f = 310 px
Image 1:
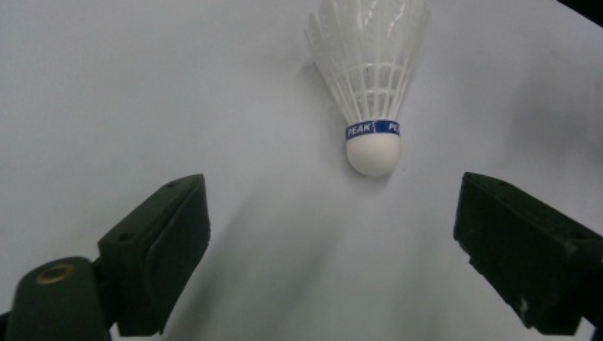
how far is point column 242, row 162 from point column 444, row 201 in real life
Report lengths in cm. 10.5 cm
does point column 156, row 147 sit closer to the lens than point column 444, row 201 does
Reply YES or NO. YES
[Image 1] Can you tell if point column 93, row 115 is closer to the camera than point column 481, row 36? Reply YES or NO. YES
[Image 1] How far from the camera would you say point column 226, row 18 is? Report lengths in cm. 18.5 cm
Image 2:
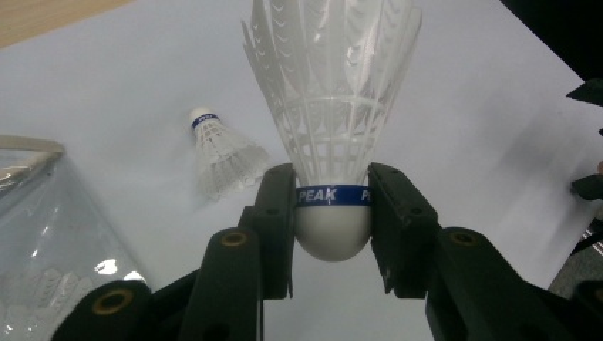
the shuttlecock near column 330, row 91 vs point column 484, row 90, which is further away point column 484, row 90
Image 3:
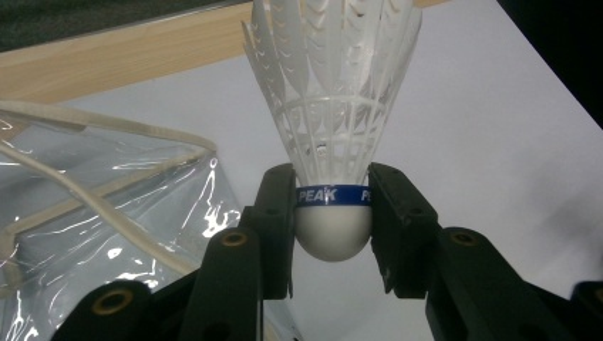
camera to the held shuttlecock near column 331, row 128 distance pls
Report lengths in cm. 7.4 cm
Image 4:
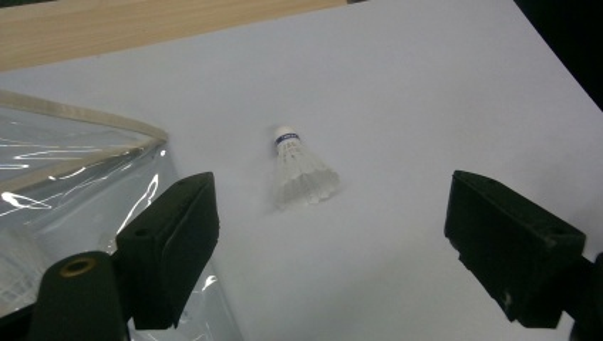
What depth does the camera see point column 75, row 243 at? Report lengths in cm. 25.1 cm
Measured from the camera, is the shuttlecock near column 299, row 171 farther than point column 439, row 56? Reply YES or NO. NO
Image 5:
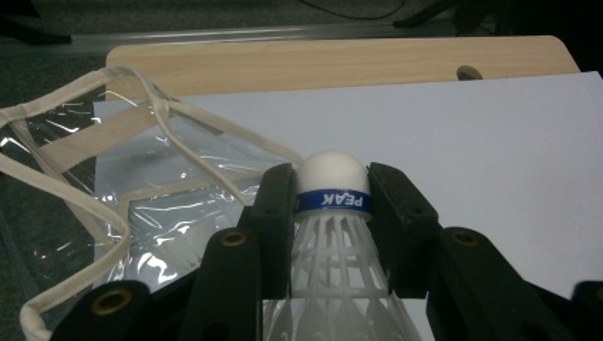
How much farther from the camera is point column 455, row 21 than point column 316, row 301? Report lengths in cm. 144.9 cm
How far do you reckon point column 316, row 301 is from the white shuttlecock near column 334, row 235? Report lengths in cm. 2.0 cm
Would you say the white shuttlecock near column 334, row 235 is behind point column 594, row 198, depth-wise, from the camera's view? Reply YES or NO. NO
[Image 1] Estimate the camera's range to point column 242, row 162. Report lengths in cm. 14.3 cm
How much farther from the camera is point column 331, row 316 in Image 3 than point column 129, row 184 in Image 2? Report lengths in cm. 5.9 cm
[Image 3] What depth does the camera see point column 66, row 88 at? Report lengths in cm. 35.9 cm
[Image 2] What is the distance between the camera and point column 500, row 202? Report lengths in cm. 33.9 cm
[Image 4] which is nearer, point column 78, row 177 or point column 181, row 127 point column 78, row 177
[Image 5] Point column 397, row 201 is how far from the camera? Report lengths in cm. 8.2 cm
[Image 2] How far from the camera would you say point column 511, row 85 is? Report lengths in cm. 40.2 cm
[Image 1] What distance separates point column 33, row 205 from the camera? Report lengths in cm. 11.5 cm
